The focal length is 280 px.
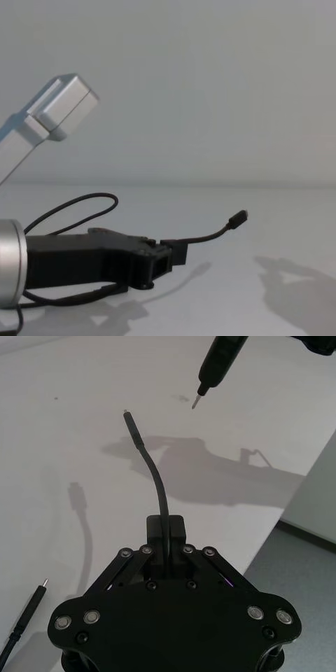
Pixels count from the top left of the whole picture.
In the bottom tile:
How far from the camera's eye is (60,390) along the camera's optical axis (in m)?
0.409

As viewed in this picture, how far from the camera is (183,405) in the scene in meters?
0.411

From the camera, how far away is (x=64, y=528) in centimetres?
26.5

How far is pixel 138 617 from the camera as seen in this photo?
0.095 meters

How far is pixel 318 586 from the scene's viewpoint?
0.992 m

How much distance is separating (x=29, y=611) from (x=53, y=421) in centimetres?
25.3

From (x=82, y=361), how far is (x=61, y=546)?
14.47 inches

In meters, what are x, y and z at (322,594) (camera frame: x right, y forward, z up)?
(0.536, 0.972, -0.315)

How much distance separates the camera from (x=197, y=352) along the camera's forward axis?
533 mm

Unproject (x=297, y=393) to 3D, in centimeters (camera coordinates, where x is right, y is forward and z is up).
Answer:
(21.2, 45.8, 18.2)

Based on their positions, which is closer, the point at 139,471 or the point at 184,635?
the point at 184,635

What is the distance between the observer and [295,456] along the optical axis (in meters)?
0.356

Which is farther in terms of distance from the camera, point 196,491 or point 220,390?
point 220,390

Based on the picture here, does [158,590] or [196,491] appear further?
[196,491]

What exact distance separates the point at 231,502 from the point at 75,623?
0.233m

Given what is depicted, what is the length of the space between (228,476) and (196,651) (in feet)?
0.851

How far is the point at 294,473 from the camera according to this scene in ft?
1.103
